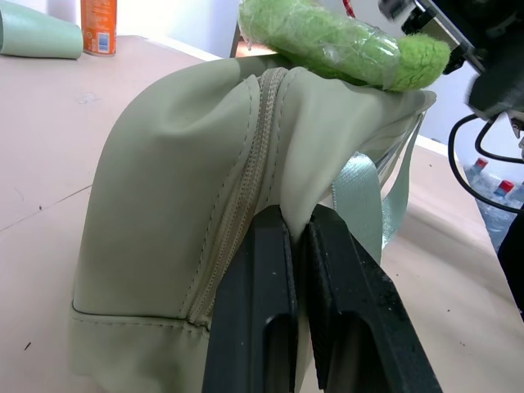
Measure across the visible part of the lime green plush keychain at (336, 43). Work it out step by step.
True span ≈ 7.7 cm
Edge pixels: (239, 13), (438, 76)
Apparent span = √((438 - 239)² + (76 - 13)²) = 209 px
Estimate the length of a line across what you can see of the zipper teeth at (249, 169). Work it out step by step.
True span ≈ 8.4 cm
Edge pixels: (204, 319), (280, 68)
Apparent span = √((280 - 204)² + (319 - 68)²) = 262 px
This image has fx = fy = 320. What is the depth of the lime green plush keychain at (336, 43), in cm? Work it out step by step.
Distance = focal length · true span / apparent span = 320 · 7.7 / 209 = 11.8 cm
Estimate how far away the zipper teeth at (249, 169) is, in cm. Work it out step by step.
Distance = focal length · true span / apparent span = 320 · 8.4 / 262 = 10.3 cm
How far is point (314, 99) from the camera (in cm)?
9.7
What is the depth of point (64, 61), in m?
0.50
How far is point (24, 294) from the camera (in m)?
0.18
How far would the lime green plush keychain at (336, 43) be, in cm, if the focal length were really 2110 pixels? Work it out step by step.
Distance = focal length · true span / apparent span = 2110 · 7.7 / 209 = 77.7 cm
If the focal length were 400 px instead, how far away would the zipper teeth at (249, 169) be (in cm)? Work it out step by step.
Distance = focal length · true span / apparent span = 400 · 8.4 / 262 = 12.8 cm
